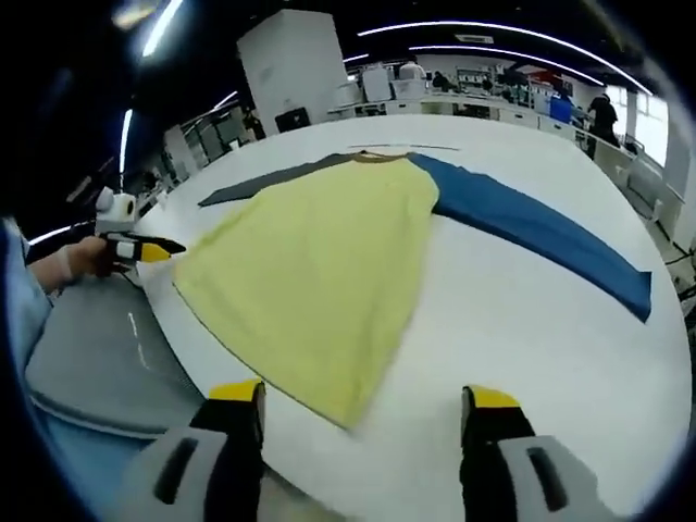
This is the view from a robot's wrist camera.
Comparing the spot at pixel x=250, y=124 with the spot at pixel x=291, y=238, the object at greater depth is the spot at pixel x=250, y=124.
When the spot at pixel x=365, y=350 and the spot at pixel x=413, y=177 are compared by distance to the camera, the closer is the spot at pixel x=365, y=350.
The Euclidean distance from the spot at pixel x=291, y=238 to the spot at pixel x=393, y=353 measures 18.1 centimetres.
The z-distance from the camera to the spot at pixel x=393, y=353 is 14.3 centimetres.
